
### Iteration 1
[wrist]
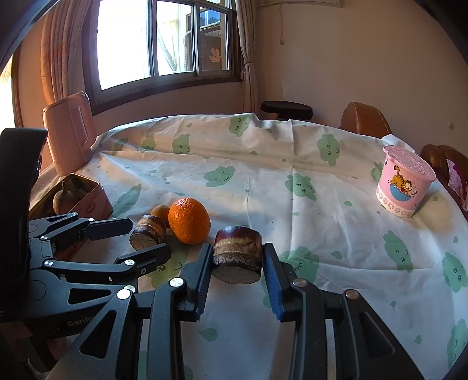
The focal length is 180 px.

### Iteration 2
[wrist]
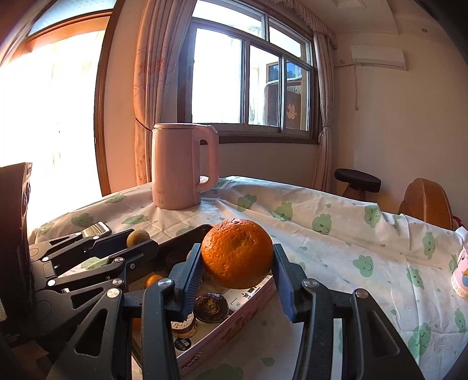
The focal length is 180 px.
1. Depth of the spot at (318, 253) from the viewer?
28.5 cm.
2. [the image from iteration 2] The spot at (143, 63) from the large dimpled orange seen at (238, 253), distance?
112.1 cm.
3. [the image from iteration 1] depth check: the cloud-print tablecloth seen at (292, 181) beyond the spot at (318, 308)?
Yes.
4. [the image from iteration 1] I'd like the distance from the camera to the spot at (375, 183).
25.1 cm.
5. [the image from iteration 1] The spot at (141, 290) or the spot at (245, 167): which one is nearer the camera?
The spot at (141, 290).
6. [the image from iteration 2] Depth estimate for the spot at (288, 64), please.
155.4 cm.
